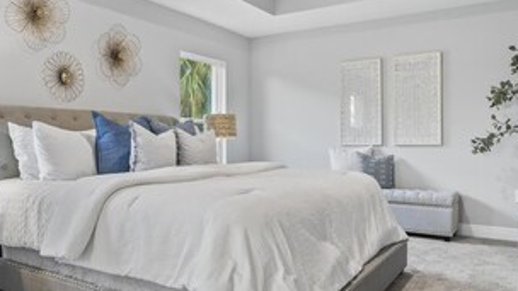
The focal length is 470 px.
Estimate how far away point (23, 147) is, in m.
3.26
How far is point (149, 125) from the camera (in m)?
4.08
